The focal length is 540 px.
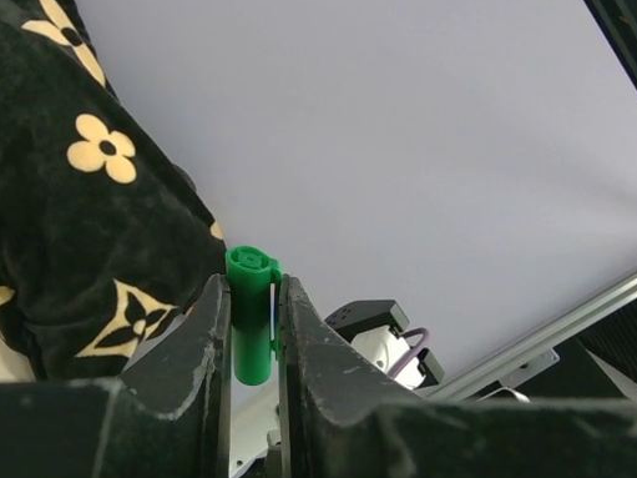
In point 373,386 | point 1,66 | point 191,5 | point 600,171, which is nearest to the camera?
point 373,386

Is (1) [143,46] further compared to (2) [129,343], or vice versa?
(1) [143,46]

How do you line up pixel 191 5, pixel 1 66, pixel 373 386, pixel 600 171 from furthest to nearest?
pixel 600 171 > pixel 191 5 > pixel 1 66 > pixel 373 386

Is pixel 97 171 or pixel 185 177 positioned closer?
pixel 97 171

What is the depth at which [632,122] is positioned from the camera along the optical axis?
87.8 cm

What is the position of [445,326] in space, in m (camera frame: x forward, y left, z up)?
(0.941, -0.209, -0.145)

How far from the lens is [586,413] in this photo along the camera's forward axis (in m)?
0.036

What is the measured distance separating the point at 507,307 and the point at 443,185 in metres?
0.233

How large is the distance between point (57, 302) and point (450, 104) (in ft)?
2.114

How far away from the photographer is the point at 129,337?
68.8cm

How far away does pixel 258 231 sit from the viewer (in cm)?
89.9

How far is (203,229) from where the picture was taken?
2.650 feet

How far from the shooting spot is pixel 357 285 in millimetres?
922

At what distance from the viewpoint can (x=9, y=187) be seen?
0.616 meters

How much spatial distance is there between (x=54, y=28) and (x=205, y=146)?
285 mm

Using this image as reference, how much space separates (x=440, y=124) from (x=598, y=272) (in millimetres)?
356

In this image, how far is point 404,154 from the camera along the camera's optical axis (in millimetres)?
879

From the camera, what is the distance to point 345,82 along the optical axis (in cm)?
85.5

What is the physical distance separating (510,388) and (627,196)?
36.3 cm

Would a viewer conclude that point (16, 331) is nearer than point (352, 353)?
No

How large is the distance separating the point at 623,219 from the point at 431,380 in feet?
1.763

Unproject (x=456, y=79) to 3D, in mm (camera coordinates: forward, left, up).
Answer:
(856, -212, 249)

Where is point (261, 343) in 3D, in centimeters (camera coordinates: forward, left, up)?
(15.0, 1.6, -2.9)
